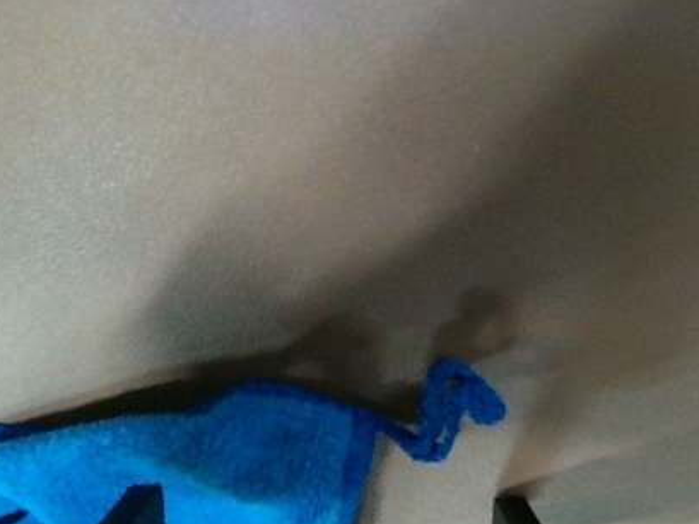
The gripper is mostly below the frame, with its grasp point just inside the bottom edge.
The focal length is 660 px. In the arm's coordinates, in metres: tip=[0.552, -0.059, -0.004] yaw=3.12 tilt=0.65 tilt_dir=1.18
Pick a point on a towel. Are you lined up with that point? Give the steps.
Towel: at (260, 468)
Going straight down, the gripper lands at: (333, 511)
Error right in the picture ≈ -0.012 m
Error up in the picture ≈ 0.029 m
Picture right, in the arm's axes = (cos(yaw), sin(yaw)) = (cos(3.12), sin(3.12)) = (-1.000, 0.022)
Picture up, in the arm's axes = (-sin(yaw), cos(yaw)) = (-0.022, -1.000)
Move = error right × picture right + error up × picture up = -0.012 × (-1.000, 0.022) + 0.029 × (-0.022, -1.000) = (0.011, -0.029) m
Goal = tip + move = (0.552, -0.059) + (0.011, -0.029) = (0.563, -0.088) m
Length of the move = √(0.011² + (-0.029)²) = 0.031 m
Lined up (within 0.02 m)? 0.031 ≥ 0.02, so no
